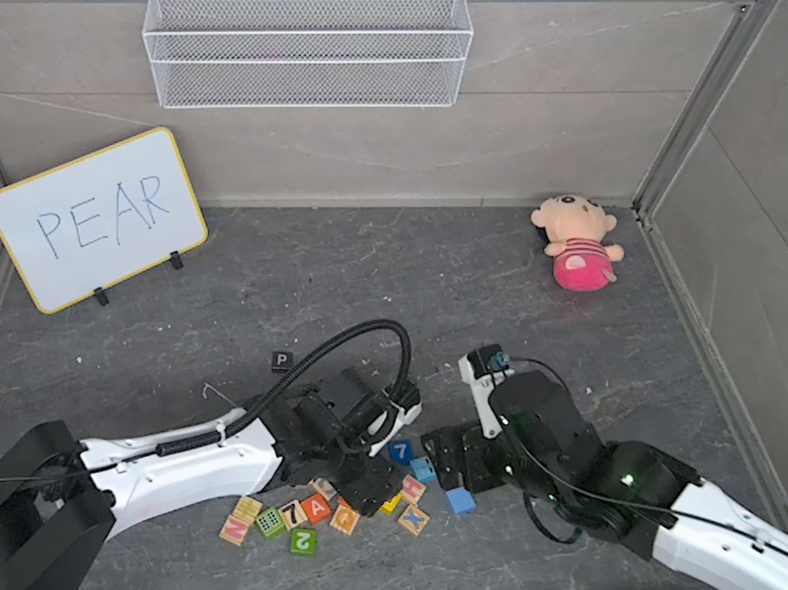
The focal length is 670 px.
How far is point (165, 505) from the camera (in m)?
0.519
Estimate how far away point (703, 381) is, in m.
1.011
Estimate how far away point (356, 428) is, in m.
0.674
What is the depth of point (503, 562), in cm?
83.8
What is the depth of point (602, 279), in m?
1.059
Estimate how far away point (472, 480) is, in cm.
70.0
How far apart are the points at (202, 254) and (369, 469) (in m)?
0.537
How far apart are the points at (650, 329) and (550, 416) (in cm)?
60.3
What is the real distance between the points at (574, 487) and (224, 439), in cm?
30.7
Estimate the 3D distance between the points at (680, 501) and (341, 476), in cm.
32.3
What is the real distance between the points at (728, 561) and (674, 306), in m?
0.712
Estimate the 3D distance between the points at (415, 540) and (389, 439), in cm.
19.5
